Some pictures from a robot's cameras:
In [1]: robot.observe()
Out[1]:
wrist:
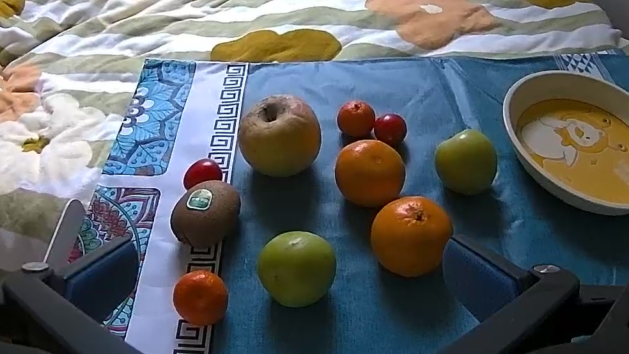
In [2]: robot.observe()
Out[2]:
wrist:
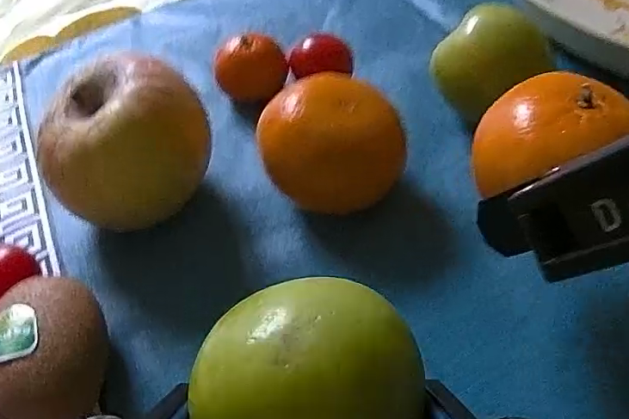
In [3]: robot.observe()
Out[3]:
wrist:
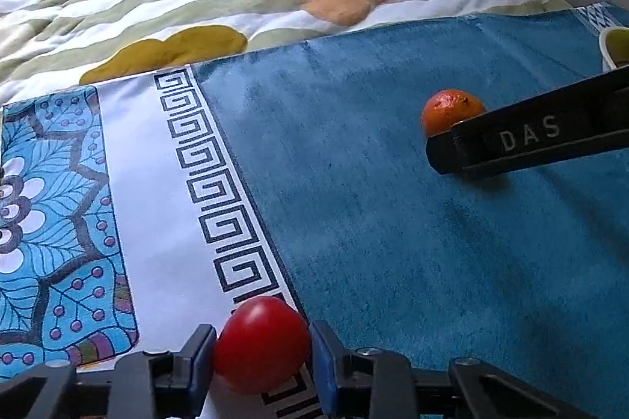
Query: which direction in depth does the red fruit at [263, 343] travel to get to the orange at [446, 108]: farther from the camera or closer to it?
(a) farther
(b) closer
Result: a
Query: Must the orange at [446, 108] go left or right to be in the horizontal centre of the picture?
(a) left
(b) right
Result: a
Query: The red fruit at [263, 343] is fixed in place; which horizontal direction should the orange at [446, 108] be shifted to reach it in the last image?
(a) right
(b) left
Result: b
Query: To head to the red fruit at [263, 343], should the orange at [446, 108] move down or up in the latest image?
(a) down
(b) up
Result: a
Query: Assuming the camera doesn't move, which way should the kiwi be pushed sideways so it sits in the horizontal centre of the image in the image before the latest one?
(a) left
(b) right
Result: b
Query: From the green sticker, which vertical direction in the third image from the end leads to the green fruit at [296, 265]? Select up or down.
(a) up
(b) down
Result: b
